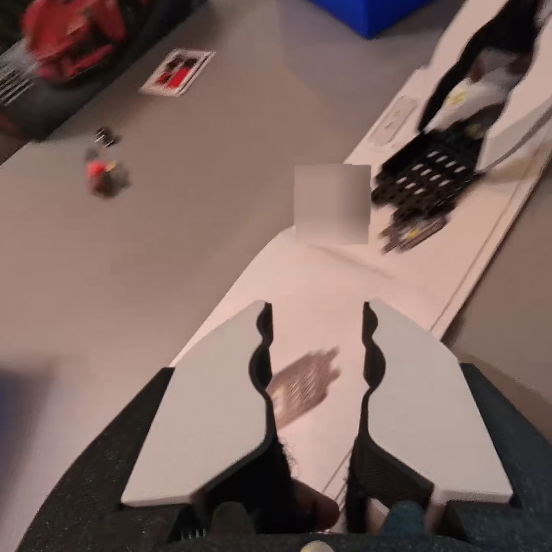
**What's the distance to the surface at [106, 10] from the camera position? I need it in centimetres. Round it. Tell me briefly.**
Estimated at 40 cm.

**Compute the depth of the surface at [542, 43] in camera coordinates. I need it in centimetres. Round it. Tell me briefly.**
Somewhere near 19 cm.

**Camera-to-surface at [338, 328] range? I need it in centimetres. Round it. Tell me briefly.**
It's roughly 20 cm from the lens.

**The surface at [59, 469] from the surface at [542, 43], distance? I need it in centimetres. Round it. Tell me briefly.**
About 37 cm apart.

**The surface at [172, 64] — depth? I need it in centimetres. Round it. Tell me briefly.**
I'd estimate 41 cm.

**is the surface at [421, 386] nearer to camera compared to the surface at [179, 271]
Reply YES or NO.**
YES

